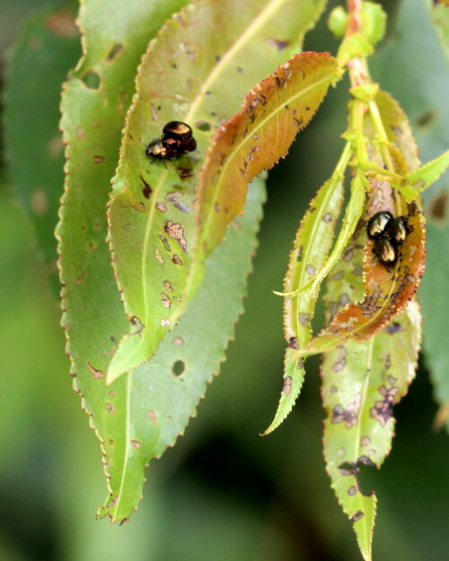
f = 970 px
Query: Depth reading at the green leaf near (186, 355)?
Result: 0.144 m
